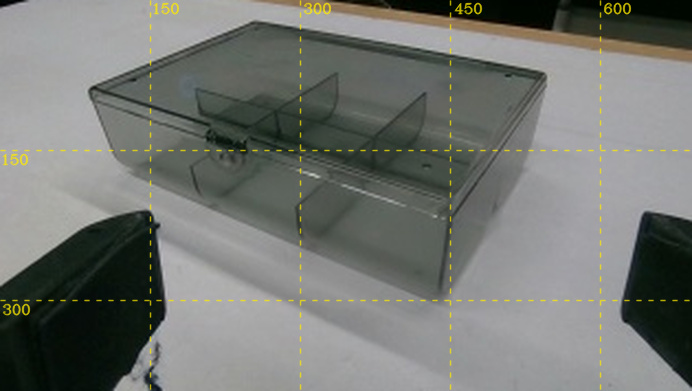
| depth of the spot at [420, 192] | 15 cm. |
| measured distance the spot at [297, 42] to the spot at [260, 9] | 26 cm. |
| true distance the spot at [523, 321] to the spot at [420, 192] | 6 cm. |
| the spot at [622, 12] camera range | 141 cm. |
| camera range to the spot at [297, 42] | 28 cm. |
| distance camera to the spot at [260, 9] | 51 cm. |
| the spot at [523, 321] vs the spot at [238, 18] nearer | The spot at [523, 321]. |
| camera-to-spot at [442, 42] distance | 41 cm. |
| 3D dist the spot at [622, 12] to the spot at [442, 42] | 131 cm. |
